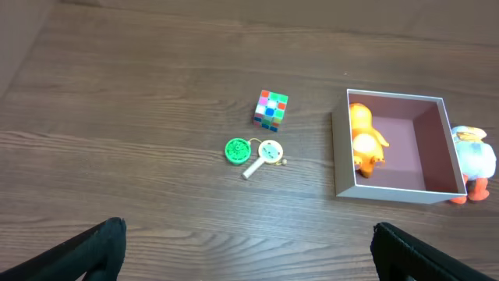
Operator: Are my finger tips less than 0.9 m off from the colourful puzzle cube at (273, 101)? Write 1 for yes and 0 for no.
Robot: 1
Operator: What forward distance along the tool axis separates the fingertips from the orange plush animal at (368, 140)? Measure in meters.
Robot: 0.355 m.
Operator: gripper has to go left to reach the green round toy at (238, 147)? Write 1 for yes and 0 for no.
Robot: 1
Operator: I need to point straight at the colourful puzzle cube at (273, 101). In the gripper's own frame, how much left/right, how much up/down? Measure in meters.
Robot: Right by 0.045 m / down by 0.081 m.
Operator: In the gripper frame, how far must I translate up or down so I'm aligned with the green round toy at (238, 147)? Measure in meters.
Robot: Down by 0.162 m.
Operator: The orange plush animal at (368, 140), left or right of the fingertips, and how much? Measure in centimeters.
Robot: Right by 22.0 cm.
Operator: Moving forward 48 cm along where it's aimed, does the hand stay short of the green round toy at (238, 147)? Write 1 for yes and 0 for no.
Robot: 0
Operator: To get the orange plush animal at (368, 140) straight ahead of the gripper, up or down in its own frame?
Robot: Down.
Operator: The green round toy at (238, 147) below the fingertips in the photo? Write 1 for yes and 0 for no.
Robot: 0.
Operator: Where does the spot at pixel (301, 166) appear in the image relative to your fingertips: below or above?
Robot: Above.
